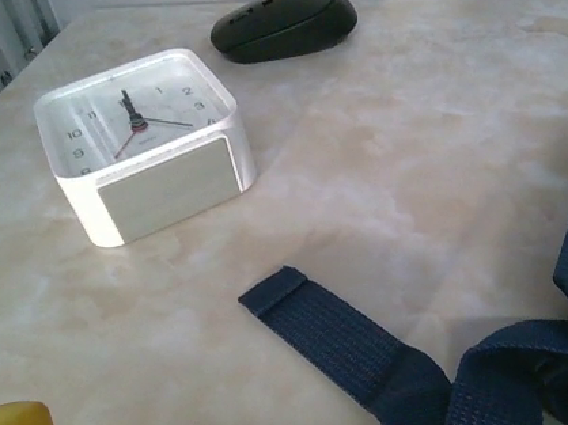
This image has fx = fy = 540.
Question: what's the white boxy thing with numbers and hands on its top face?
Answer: an analog clock

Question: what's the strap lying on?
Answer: The strap is lying on a beige marbled surface.

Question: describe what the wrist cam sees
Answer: A beige marbled surface holds a white analog clock at upper left, with a dark computer mouse behind it. A navy woven strap comes in from the lower right. Part of something yellow shows in the bottom left corner.

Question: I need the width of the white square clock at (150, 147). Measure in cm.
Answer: 7.9

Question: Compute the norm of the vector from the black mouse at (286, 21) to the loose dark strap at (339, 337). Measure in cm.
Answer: 23.1

